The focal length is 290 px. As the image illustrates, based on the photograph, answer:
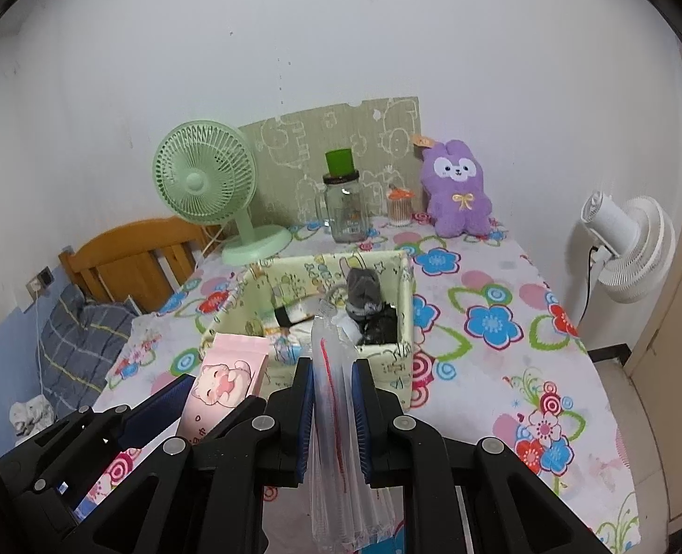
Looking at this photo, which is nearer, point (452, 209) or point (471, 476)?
point (471, 476)

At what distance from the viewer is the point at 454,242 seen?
20.71 inches

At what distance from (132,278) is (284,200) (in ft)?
2.232

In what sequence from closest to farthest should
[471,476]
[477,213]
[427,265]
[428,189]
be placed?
[471,476]
[427,265]
[477,213]
[428,189]

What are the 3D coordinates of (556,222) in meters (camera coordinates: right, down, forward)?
(0.594, -0.162, 0.624)

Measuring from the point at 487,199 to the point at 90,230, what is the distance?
1312mm

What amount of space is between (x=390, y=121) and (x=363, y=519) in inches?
26.37

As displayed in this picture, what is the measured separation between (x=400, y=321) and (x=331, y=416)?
0.149m

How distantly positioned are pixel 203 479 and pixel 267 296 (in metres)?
0.323

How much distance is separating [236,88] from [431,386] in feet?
2.359

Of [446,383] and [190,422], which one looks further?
[446,383]

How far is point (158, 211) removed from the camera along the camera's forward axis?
0.746 meters

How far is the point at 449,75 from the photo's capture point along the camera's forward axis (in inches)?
19.25

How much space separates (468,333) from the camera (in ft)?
1.083

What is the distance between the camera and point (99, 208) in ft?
2.460

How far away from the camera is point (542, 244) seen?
0.667m

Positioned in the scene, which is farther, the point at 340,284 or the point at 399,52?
the point at 399,52

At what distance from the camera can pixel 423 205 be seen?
0.671m

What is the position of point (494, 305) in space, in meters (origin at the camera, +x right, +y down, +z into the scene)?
(0.215, 0.037, 0.361)

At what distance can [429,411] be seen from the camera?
253 millimetres

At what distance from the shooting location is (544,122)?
19.41 inches

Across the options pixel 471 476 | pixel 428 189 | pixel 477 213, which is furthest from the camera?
pixel 428 189

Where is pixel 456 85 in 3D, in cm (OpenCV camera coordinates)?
(25.9, -43.1, 49.9)
